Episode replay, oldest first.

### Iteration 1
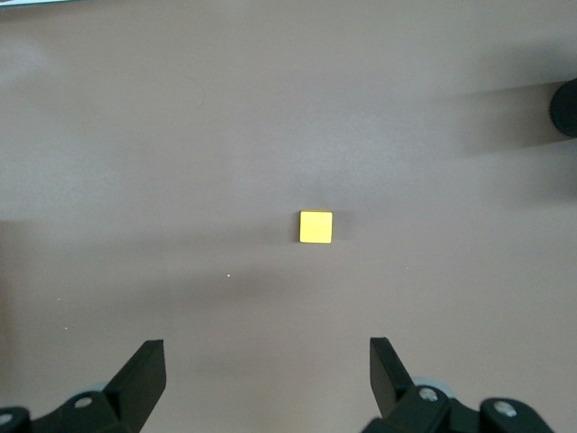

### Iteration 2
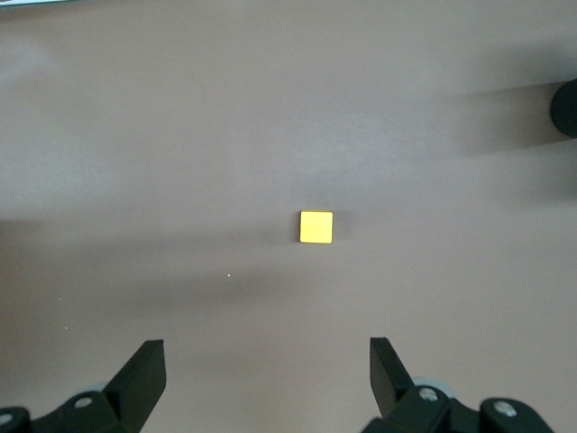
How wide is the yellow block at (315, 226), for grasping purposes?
0.05m

